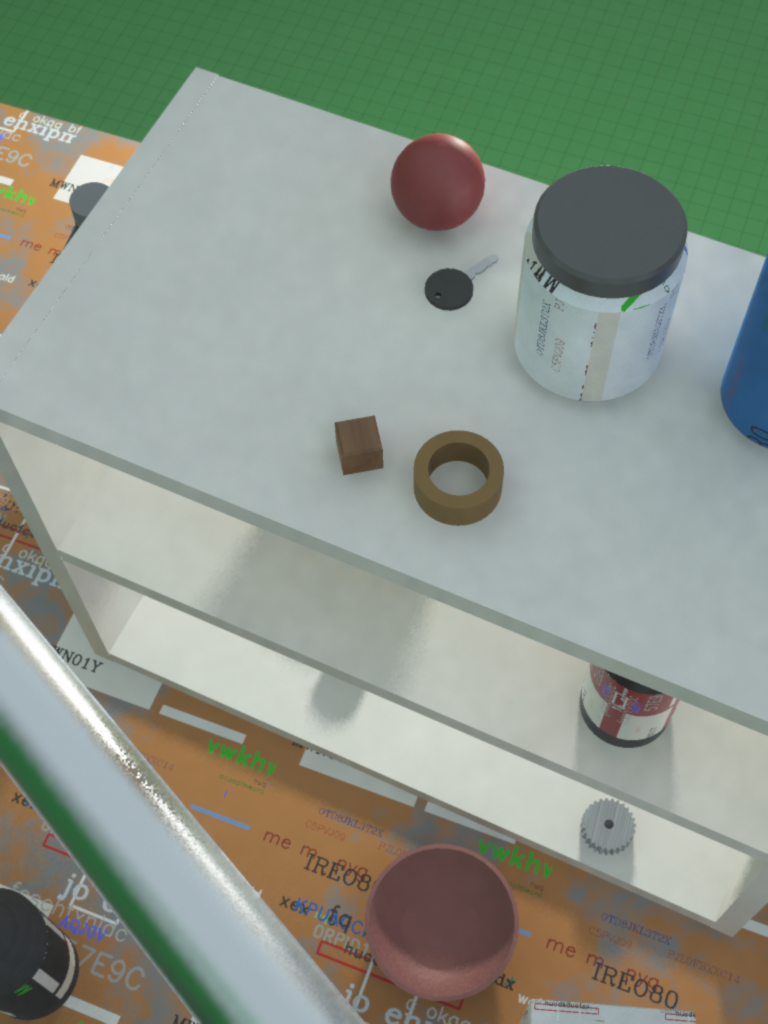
Q1. Say which is more distant from the camera: the jar at (599, 282) or the bowl at (441, 922).
A1. I think the bowl.

Q2. Which has the larger depth value, the key at (454, 285) or the gear at (611, 818)?
A2. The gear is further away.

Q3. Which of pixel (147, 939) or pixel (688, 177) is the shorter distance from the camera?
A3. Pixel (147, 939), I think.

Q4. Ranking pixel (624, 722) and pixel (39, 679) by distance from the camera, which comes out farther?
A4. That's pixel (624, 722).

Q5. I wonder if pixel (279, 415) is further away from the camera than pixel (478, 637).
A5. no

Q6. What's the 3D distance the key at (454, 285) to the bowl at (441, 922)?
A6. That's roughly 46.5cm.

Q7. is pixel (31, 96) further away than 400cm from cam
A7. no

Q8. How much is the distance from the gear at (611, 818) to the jar at (599, 282)?
A8. 46.9cm

